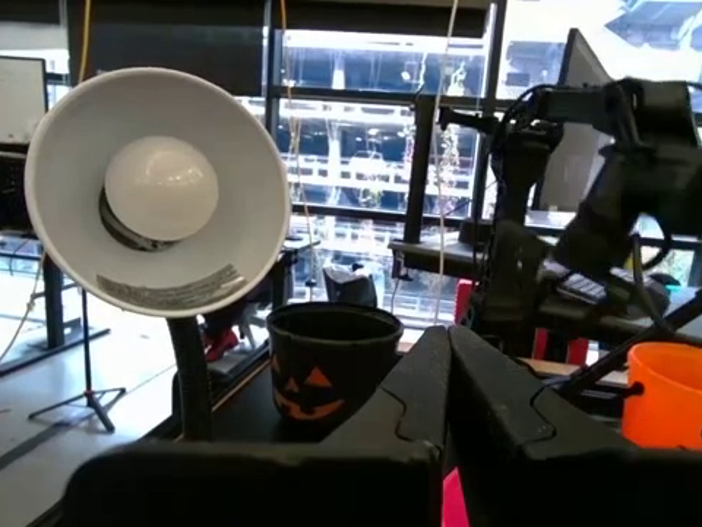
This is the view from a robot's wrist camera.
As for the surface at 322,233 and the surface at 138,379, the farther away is the surface at 322,233.
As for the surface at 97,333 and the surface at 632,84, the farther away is the surface at 97,333.
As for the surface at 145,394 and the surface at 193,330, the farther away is the surface at 145,394.
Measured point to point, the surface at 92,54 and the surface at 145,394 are 2.42 m apart.
